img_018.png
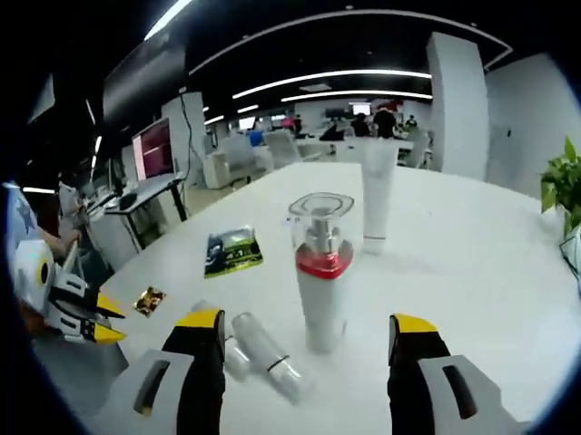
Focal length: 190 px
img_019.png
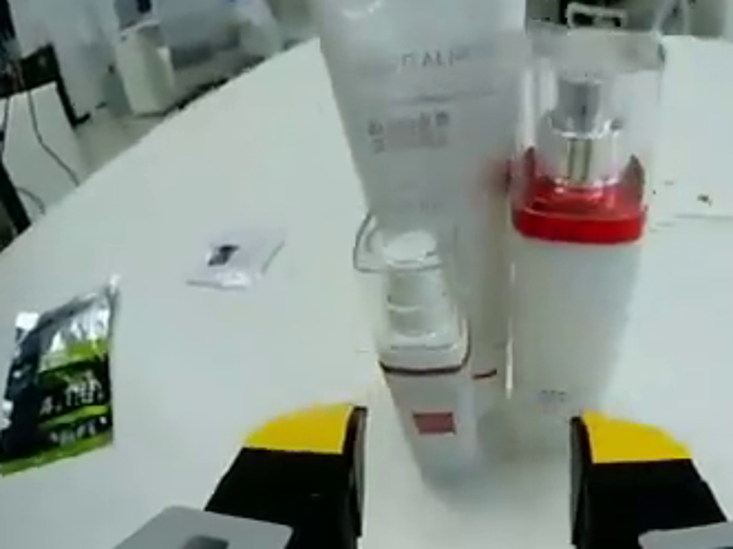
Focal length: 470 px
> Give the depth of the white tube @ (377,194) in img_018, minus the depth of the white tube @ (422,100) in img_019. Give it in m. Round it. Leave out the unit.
0.16
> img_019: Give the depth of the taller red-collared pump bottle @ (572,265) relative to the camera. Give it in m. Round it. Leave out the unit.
0.11
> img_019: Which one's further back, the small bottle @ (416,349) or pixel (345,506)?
small bottle @ (416,349)
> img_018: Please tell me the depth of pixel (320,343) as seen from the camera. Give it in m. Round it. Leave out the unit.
0.18
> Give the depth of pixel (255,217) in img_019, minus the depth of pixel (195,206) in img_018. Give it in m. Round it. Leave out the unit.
-2.44
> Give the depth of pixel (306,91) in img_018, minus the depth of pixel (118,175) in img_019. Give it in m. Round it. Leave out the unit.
3.73
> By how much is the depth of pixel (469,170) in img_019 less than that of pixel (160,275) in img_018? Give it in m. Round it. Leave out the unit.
0.20
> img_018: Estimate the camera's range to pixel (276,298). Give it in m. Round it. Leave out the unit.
0.26
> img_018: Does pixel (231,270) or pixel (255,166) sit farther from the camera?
pixel (255,166)
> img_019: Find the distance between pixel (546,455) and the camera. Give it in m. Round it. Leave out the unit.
0.19
